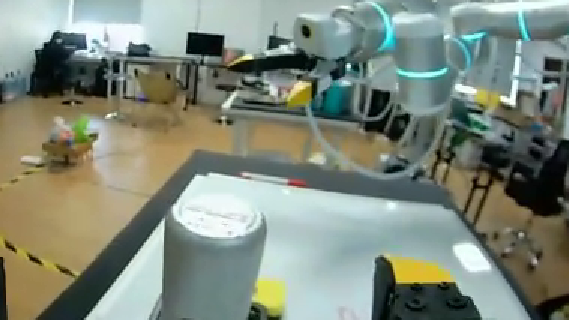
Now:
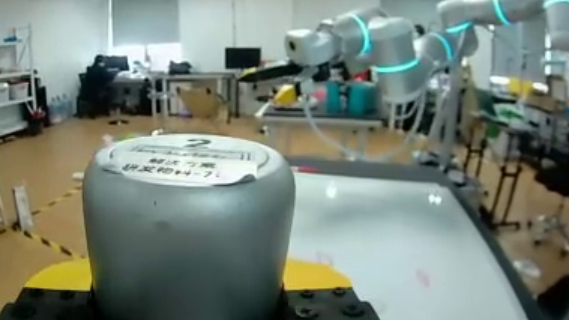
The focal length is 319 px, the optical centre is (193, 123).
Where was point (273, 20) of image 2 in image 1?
[240, 8]
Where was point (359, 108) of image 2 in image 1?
[335, 108]
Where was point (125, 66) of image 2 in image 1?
[83, 44]
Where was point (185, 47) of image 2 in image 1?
[146, 28]
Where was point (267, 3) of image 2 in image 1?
out of view
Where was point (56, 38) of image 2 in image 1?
[14, 10]
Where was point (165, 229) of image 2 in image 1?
moved
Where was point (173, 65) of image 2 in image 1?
[132, 46]
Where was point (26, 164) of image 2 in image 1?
out of view
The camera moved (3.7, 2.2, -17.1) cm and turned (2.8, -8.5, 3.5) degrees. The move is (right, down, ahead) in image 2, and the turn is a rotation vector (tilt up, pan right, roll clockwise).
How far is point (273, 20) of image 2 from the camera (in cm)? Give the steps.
Same point in image 1: (240, 8)
Lens distortion: too large to triangulate
Depth ≈ 497.6 cm
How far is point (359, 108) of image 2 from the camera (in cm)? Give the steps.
Same point in image 1: (335, 108)
Lens distortion: too large to triangulate
Depth ≈ 155.9 cm
